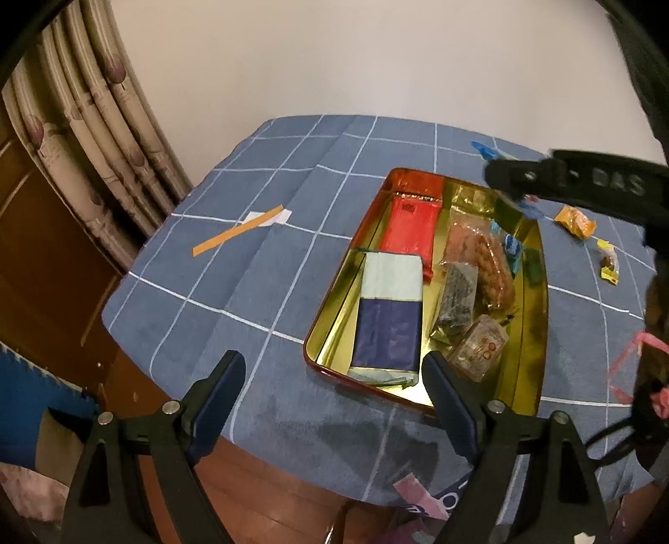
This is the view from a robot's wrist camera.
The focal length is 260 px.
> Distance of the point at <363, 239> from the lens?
The camera is 0.236m from the point at <363, 239>.
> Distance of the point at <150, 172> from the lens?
The camera is 0.694m from the point at <150, 172>.
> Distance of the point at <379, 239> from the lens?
The camera is 0.265m from the point at <379, 239>.
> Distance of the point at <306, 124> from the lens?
The camera is 0.482m from the point at <306, 124>.
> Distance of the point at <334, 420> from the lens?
The camera is 0.186m from the point at <334, 420>.
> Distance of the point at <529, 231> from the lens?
The camera is 0.223m from the point at <529, 231>.
